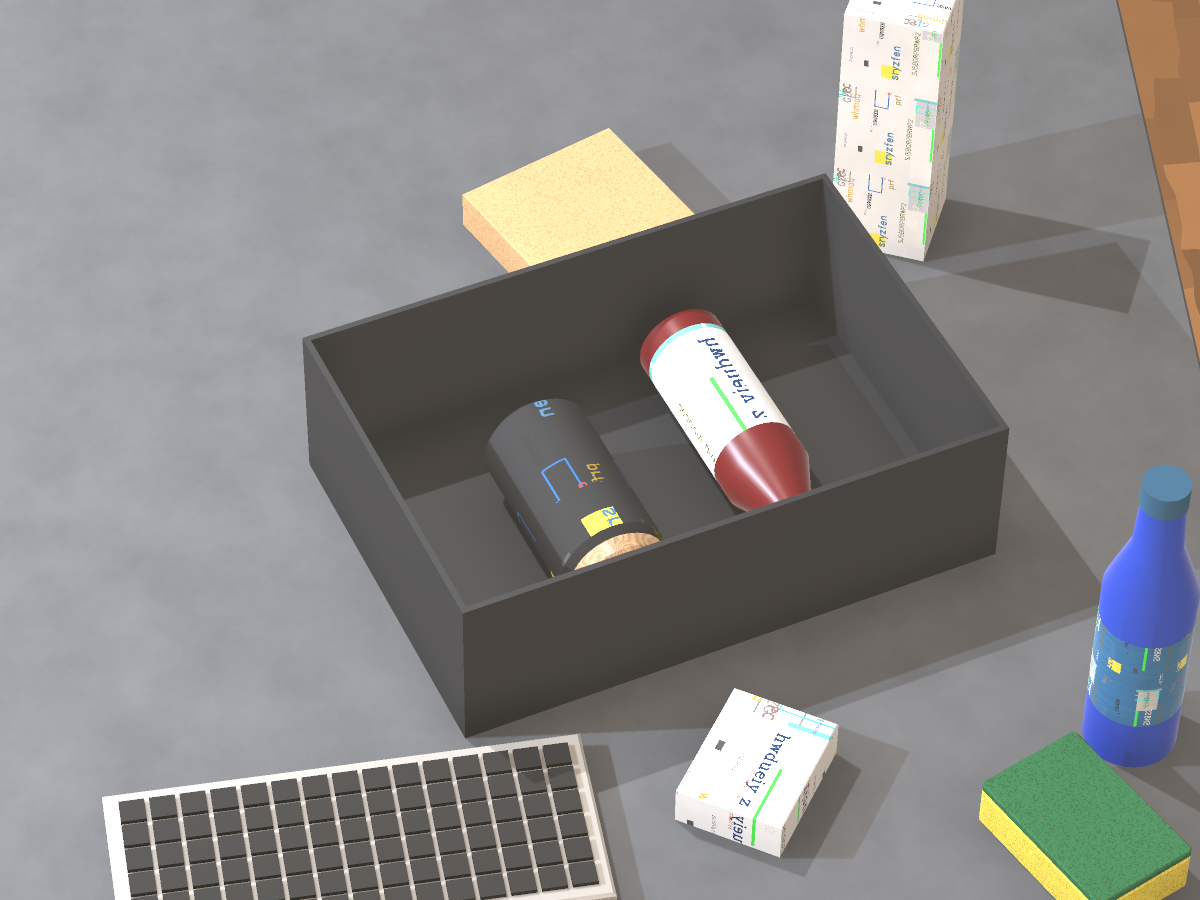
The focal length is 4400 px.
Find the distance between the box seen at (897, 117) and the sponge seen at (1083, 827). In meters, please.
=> My estimate is 0.6 m.
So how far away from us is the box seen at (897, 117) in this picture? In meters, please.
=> Around 3.0 m.
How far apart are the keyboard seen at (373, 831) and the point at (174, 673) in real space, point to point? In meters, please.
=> They're about 0.2 m apart.
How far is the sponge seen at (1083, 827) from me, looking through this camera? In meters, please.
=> Estimated at 2.7 m.
